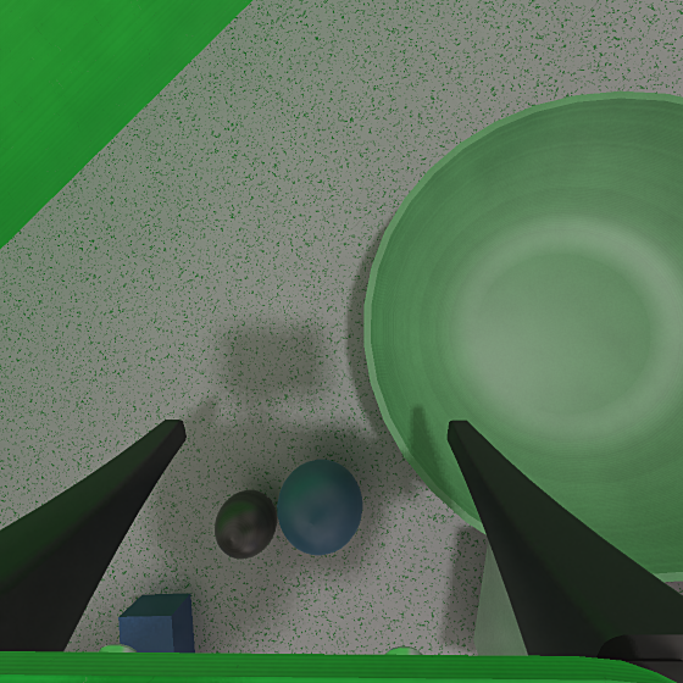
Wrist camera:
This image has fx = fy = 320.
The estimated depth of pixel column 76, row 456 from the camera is 7.5 inches.
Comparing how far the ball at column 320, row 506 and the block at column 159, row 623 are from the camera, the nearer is the ball.
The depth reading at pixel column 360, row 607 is 6.4 inches.
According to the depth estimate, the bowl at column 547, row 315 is 6.2 inches from the camera.
